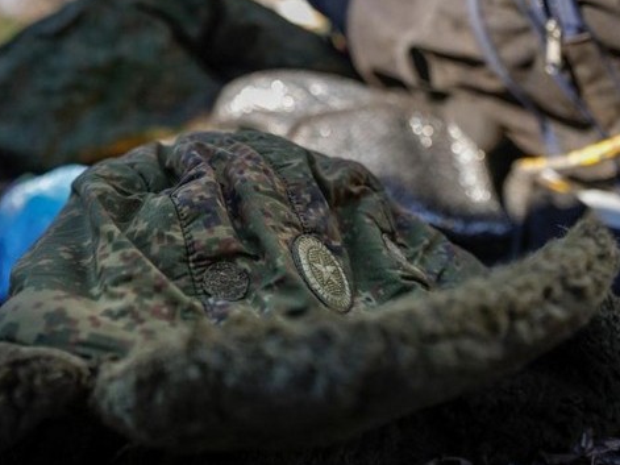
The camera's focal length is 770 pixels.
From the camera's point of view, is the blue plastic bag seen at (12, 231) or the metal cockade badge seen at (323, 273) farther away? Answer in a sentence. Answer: The blue plastic bag is more distant.
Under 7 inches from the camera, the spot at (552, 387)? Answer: No.
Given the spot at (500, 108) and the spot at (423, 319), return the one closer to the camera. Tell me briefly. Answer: the spot at (423, 319)
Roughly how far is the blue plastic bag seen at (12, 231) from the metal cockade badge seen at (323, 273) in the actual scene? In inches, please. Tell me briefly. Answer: Around 10.5 inches.
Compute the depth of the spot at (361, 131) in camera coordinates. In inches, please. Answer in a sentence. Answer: It's 19.9 inches away.
